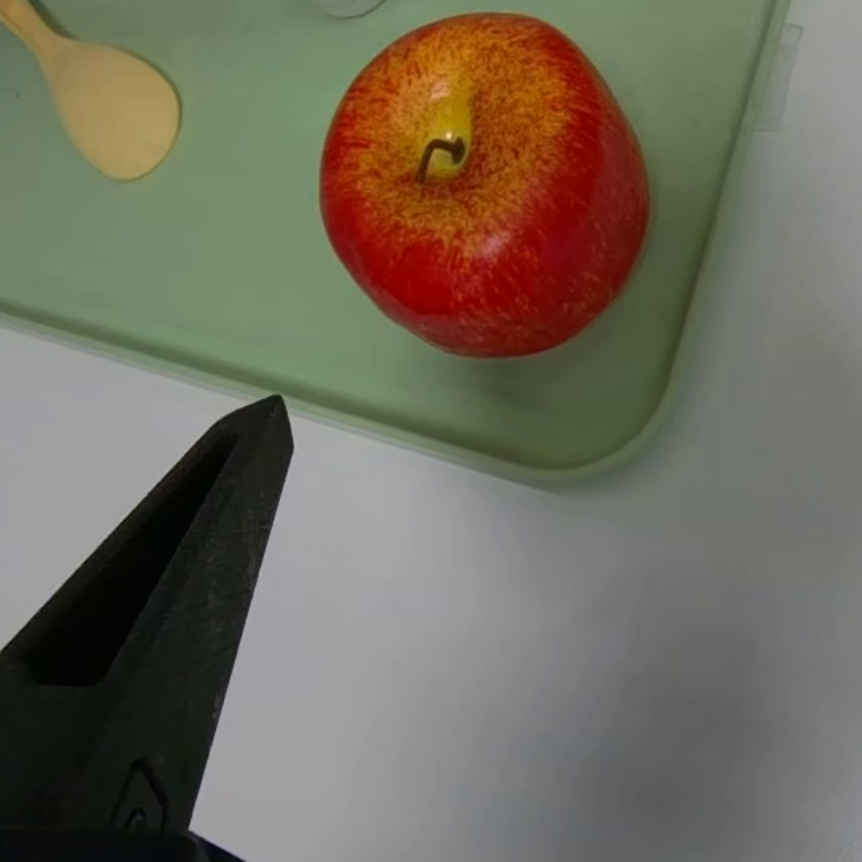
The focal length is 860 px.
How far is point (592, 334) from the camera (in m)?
0.246
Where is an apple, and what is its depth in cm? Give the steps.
Position in the image: (484, 171)
Edge pixels: (383, 52), (587, 324)
Size in the image = sqrt((587 - 383)^2 + (324 - 52)^2) = 340 px
Real size: about 7.9 cm
Depth = focal length * real size / size in the image = 860 * 7.9 / 340 = 20.0 cm
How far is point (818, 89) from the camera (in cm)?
23.3
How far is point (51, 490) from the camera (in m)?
0.312
